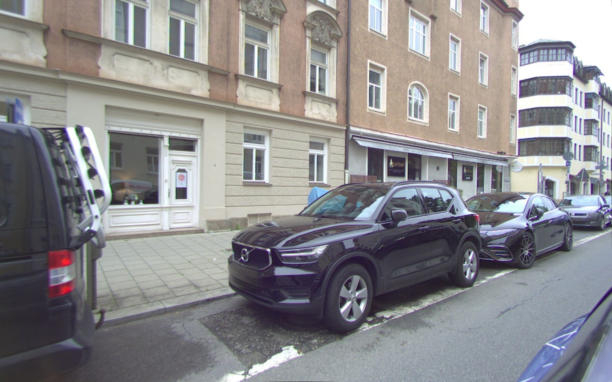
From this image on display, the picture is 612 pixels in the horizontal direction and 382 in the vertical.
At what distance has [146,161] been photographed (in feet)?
43.9

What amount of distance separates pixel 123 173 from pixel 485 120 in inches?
853

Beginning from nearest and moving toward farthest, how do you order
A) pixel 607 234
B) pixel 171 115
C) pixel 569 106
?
pixel 171 115, pixel 607 234, pixel 569 106

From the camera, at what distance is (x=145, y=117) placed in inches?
337

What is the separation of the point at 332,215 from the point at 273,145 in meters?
7.04

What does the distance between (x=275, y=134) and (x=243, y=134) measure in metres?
2.07

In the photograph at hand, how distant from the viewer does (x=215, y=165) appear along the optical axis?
31.2 ft

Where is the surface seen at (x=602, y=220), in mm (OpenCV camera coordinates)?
(11882, 1263, 12499)

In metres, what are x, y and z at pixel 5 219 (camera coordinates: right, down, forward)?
(-1.72, 0.18, 1.84)

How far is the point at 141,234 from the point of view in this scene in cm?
816

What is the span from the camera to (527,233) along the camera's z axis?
628cm

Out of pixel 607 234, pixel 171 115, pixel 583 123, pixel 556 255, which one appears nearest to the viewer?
pixel 556 255

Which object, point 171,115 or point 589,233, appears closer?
point 171,115

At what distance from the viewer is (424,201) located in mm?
4581

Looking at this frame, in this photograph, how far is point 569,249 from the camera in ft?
27.1

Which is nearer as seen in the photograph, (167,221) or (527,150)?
(167,221)

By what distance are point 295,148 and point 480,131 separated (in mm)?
15534

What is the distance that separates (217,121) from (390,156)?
28.5 ft

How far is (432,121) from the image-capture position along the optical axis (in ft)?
55.9

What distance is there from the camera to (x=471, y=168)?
19770mm

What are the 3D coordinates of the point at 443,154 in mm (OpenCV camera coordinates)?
(7621, -1714, 17085)

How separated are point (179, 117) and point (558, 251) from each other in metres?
10.6

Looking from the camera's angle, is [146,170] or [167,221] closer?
[167,221]
